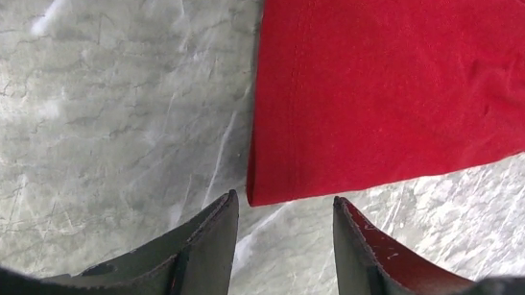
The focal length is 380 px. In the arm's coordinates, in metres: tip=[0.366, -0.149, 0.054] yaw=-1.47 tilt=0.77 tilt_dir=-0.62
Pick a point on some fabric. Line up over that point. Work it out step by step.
Fabric: pixel (426, 50)
Going straight down, the gripper lands at: (245, 173)
Offset right in the picture ~ 0.110 m
Offset up in the picture ~ 0.054 m
Picture right, in the arm's axes = (cos(yaw), sin(yaw)) = (cos(-1.47), sin(-1.47)) = (0.101, -0.995)
Picture up, in the arm's axes = (-sin(yaw), cos(yaw)) = (0.995, 0.101)
Move = offset right * picture right + offset up * picture up = 0.110 * (0.101, -0.995) + 0.054 * (0.995, 0.101) = (0.065, -0.104) m
Goal = tip + move = (0.366, -0.149) + (0.065, -0.104) = (0.431, -0.253) m
Distance to move = sqrt(0.065**2 + (-0.104)**2) = 0.123 m
Lined up before moving (within 0.02 m)? 0.123 >= 0.02, so no
